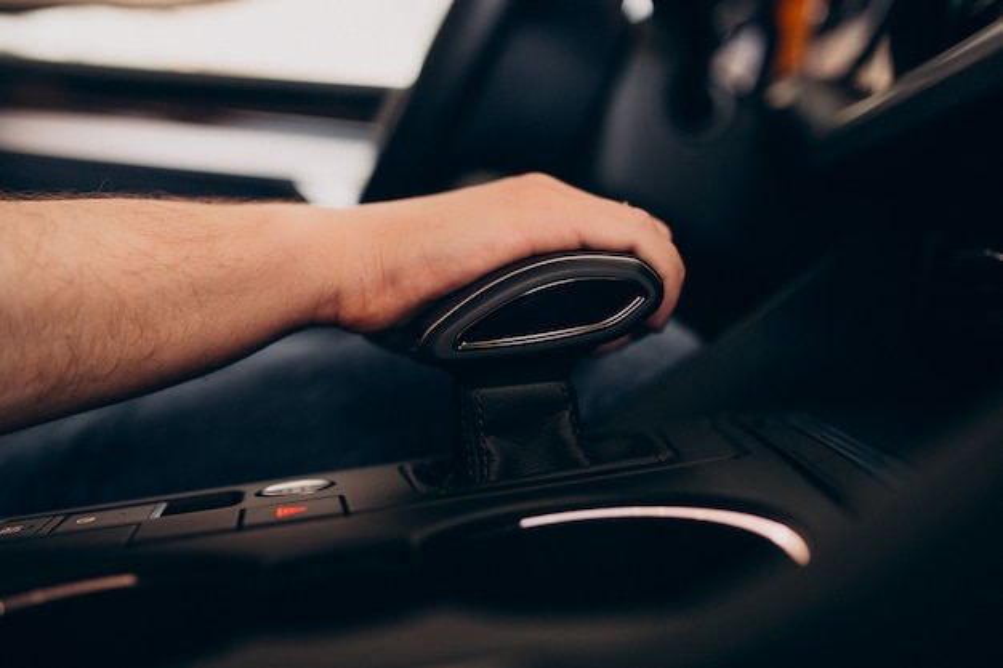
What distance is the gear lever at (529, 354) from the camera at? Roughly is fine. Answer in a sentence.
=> In this image, the depth of the gear lever at (529, 354) is roughly 43 cm.
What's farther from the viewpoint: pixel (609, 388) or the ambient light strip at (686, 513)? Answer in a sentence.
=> Given pixel (609, 388) and the ambient light strip at (686, 513), the farther one from the lens is pixel (609, 388).
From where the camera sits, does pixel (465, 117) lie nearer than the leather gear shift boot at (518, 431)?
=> Nope.
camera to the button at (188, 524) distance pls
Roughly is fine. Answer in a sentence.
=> The depth of the button at (188, 524) is 39 cm.
